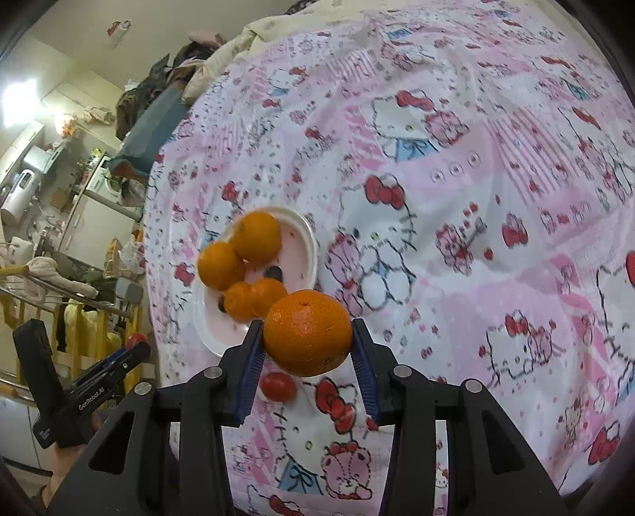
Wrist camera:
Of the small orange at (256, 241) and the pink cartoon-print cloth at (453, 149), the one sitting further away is the small orange.
